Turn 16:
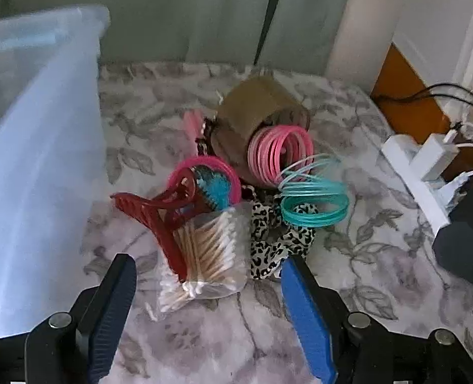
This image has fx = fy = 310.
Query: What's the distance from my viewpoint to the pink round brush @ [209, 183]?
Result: 11.1 inches
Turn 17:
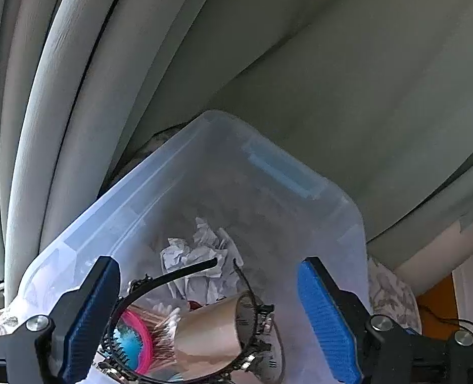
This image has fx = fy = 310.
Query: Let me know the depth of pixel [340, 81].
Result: 17.5 inches
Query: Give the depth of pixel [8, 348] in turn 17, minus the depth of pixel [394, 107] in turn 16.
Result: -15.6 inches
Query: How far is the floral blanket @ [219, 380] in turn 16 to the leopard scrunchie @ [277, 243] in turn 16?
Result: 4.7 inches
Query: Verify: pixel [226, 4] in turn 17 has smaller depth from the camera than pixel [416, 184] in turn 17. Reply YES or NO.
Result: YES
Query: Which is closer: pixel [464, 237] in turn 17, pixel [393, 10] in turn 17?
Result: Pixel [393, 10] in turn 17
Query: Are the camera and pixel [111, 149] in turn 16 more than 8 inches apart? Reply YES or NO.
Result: YES
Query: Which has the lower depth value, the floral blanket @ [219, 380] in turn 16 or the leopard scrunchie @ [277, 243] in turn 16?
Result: The floral blanket
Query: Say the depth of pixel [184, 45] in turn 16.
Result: 17.6 inches
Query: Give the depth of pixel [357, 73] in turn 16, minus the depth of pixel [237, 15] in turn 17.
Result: 5.1 inches
